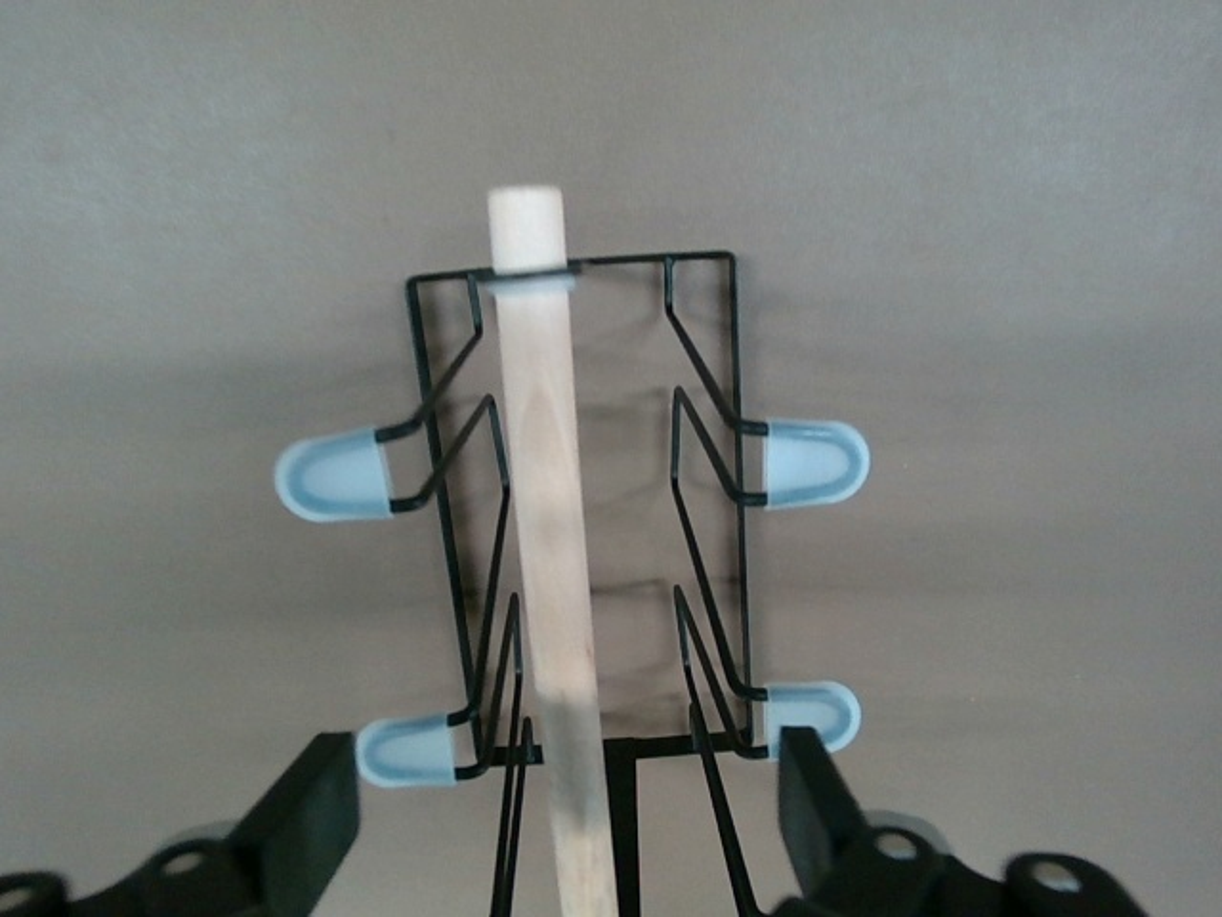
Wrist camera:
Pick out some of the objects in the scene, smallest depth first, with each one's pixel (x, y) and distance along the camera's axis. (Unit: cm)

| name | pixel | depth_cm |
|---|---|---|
| wooden dowel | [527, 234] | 12.8 |
| black wire rack | [503, 736] | 35.4 |

